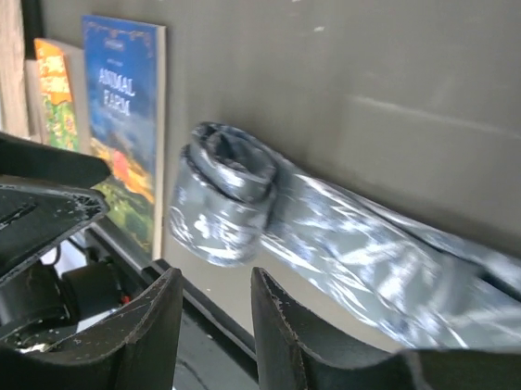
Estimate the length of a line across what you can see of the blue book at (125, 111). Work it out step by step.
Actual size ≈ 23.7 cm
Edges: (123, 19), (129, 248)
Size in the image = √((129 - 123)² + (248 - 19)²) = 229 px
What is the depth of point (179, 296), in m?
0.13
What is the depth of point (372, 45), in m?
0.16
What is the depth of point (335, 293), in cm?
20.2
